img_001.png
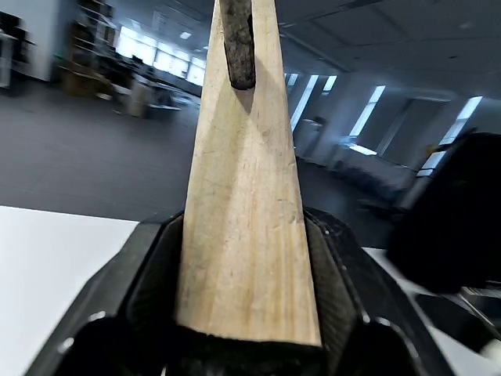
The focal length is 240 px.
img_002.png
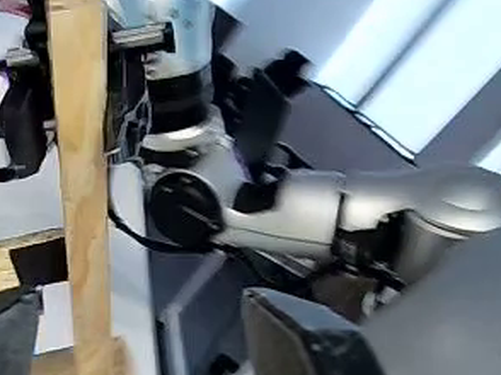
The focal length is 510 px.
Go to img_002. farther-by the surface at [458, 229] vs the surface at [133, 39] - 11.2 cm
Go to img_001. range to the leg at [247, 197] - 7.8 cm
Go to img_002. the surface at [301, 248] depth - 40.2 cm
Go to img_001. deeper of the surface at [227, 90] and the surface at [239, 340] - the surface at [227, 90]
